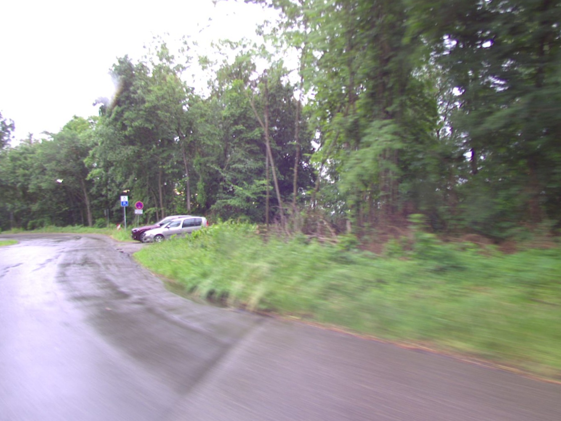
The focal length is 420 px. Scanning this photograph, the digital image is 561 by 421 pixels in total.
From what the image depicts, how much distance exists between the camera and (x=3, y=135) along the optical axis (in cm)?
7428

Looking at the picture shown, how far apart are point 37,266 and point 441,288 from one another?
15.4 metres

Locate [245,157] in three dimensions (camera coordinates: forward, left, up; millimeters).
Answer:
(39338, 3263, 4801)

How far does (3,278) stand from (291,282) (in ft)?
32.0

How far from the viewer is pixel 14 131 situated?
250 feet

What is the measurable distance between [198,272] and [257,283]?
2.88m

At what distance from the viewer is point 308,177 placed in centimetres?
4696

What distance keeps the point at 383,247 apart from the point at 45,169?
167 ft

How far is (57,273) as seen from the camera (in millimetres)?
14166

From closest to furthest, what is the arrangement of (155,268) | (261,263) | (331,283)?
(331,283) → (261,263) → (155,268)

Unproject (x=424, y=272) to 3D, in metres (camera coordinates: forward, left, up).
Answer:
(7.68, -2.61, -1.11)

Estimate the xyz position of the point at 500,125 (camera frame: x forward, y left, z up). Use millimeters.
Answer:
(9761, -5025, 1890)

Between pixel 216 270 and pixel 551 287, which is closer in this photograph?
pixel 551 287

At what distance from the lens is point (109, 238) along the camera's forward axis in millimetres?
38763

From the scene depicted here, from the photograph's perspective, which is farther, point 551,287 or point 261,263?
point 261,263

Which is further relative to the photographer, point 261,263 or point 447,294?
point 261,263

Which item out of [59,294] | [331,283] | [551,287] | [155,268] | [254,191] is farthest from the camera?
[254,191]

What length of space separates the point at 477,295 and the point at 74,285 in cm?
975

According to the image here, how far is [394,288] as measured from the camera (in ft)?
24.6

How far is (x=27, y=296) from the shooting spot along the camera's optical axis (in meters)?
9.27

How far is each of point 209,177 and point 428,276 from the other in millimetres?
41131

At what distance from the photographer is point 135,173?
4411 cm

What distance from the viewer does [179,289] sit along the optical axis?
11.3m
